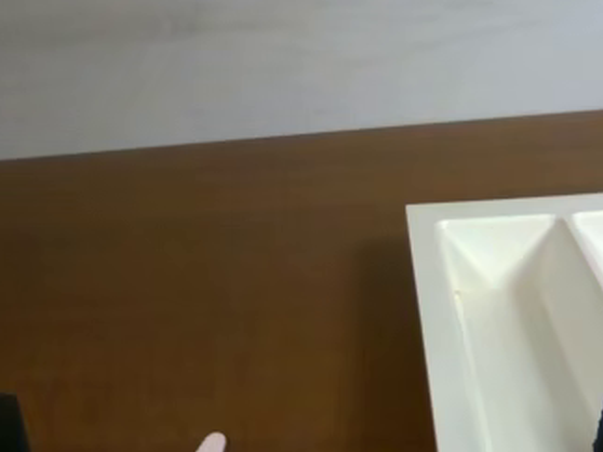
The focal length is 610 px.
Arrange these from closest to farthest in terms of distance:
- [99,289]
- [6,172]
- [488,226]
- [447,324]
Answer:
1. [447,324]
2. [488,226]
3. [99,289]
4. [6,172]

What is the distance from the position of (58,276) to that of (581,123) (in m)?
0.479

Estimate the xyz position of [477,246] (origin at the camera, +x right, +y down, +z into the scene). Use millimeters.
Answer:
(108, 12, 369)

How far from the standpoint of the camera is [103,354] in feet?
1.218

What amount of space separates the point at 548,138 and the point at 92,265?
1.337ft

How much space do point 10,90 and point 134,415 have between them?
427 mm

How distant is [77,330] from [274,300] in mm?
128

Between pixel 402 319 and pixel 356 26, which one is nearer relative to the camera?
pixel 402 319

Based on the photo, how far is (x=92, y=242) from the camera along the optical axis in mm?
487

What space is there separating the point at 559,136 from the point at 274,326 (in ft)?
1.111

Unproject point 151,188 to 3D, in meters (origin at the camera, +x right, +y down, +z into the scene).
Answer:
(-0.137, -0.034, 0.556)

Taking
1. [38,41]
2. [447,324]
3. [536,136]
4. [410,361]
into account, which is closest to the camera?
[447,324]

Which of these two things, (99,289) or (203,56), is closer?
(99,289)

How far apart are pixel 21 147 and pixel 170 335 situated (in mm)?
376

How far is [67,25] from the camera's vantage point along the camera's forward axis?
0.578 metres

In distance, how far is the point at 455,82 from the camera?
0.586m

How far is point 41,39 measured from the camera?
58.7 cm

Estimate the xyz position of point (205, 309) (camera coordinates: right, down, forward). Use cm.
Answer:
(-6.2, 5.4, 39.6)

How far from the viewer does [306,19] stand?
0.564 m

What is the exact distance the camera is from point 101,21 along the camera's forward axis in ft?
1.886

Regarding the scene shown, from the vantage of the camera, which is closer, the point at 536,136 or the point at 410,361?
the point at 410,361

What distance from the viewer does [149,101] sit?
0.612m

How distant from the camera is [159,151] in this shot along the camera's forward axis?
0.627 metres
